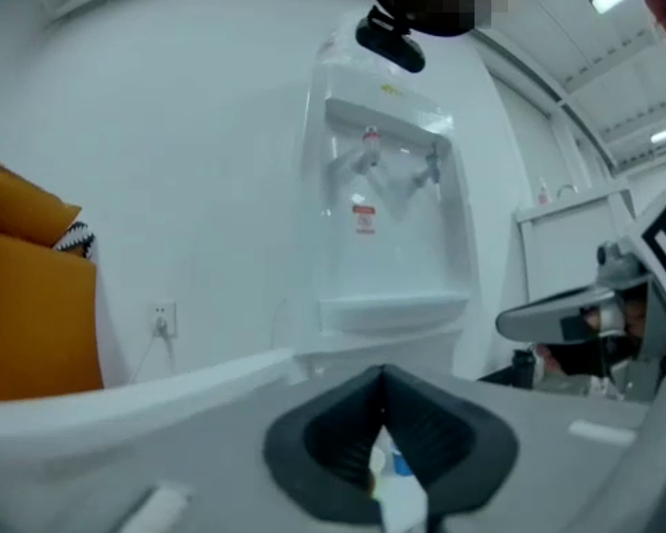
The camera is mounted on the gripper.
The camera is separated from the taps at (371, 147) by 258 millimeters.
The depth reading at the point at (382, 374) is 98 millimeters.
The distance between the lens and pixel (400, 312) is 221 millimeters.
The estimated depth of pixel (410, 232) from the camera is 302 millimeters.
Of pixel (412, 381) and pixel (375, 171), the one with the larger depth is pixel (375, 171).
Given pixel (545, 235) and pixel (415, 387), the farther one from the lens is pixel (545, 235).
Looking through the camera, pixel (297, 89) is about 654 millimeters away.
